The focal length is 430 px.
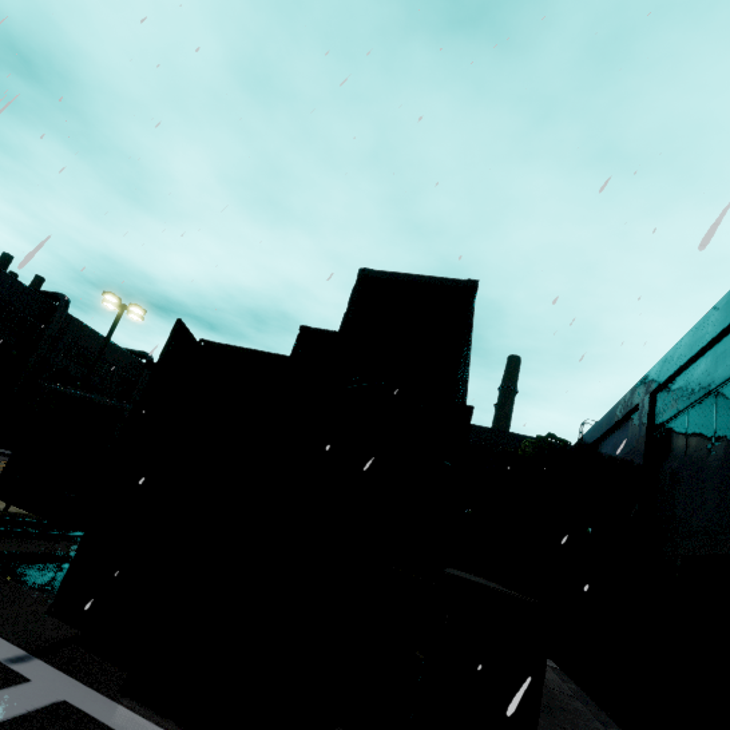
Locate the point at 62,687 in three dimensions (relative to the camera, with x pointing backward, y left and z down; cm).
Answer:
(-494, 383, 409)

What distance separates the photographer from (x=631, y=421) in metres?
17.1

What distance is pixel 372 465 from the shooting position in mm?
11892

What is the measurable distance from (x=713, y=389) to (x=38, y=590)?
16.4 metres

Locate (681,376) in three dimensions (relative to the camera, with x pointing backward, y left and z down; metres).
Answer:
(-13.63, -9.57, 0.43)

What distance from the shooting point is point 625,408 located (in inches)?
690

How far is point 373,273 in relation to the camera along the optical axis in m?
9.42

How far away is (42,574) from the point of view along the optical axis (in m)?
8.86

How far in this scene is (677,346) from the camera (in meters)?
13.9

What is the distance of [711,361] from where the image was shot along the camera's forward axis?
11955mm

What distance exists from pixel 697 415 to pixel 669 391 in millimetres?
2085

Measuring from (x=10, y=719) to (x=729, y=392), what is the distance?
48.3 ft

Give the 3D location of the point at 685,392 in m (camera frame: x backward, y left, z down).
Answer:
(-13.09, -9.33, 0.88)

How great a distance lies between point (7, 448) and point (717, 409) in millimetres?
52980

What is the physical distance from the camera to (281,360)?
307 inches

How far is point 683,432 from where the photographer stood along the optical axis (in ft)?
42.2

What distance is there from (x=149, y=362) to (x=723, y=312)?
1347 cm
